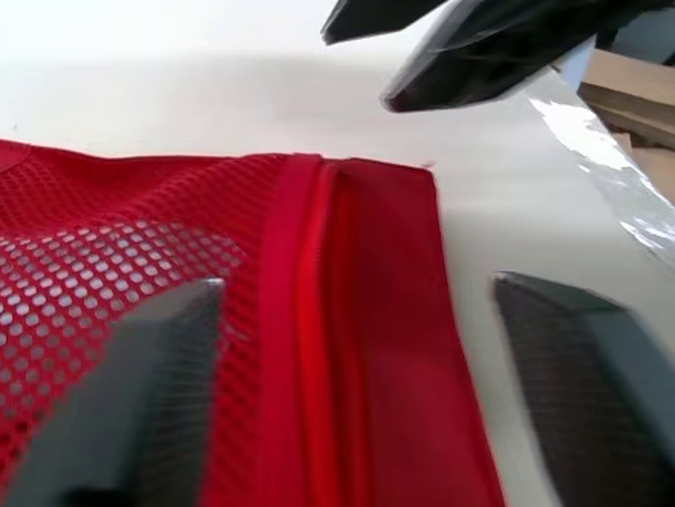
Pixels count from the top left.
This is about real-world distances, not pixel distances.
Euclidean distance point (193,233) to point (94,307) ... 3.4 cm
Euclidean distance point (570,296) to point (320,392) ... 7.1 cm
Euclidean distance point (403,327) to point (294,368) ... 4.1 cm
